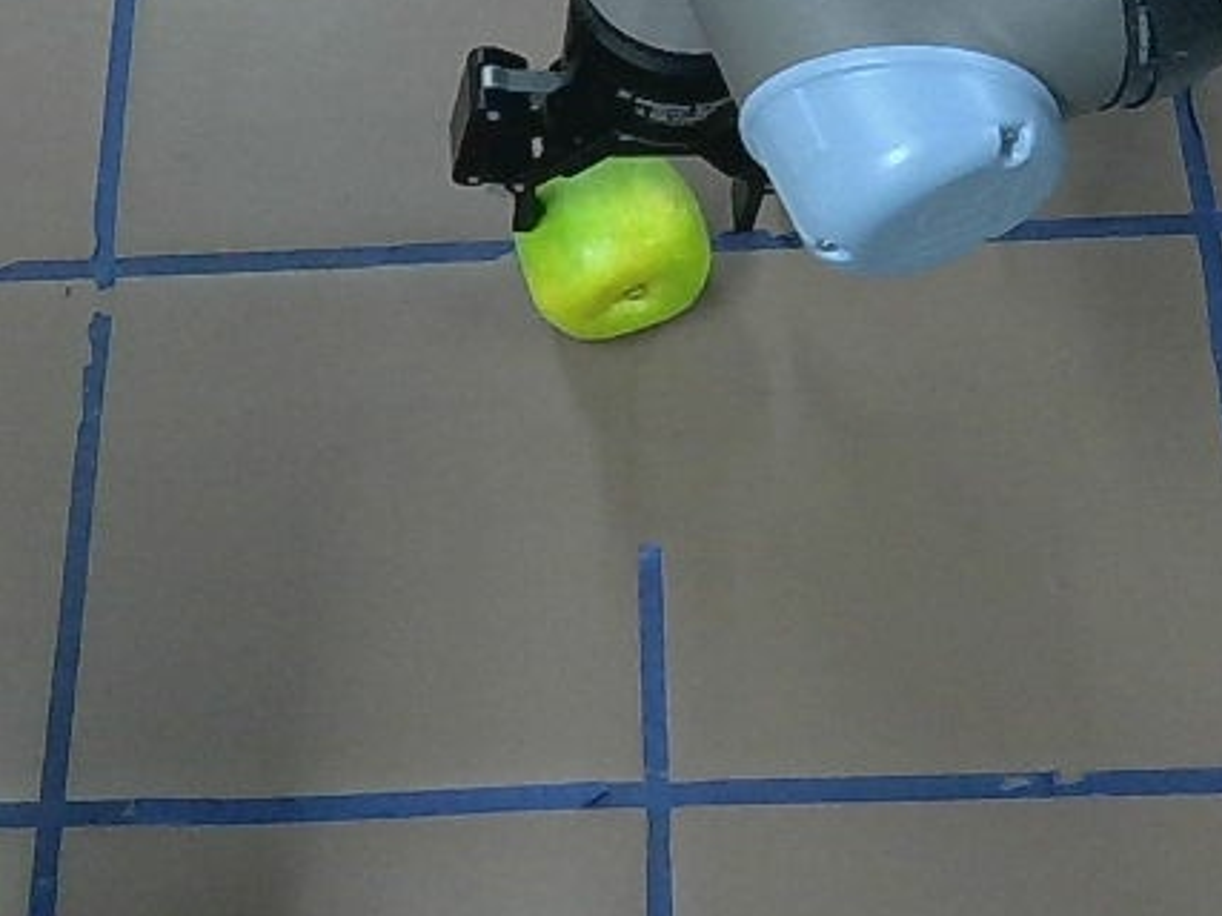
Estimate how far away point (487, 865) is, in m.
0.776
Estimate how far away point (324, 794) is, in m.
0.795
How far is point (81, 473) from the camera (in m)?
0.861
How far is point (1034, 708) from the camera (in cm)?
79.4
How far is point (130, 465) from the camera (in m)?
0.857
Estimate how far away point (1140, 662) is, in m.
0.798
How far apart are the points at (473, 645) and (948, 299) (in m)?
0.252
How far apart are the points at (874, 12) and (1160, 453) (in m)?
0.385
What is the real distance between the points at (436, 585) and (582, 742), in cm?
8.9
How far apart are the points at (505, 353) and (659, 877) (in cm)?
22.9
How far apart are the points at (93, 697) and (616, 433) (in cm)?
24.0
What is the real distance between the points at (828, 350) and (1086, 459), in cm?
11.7
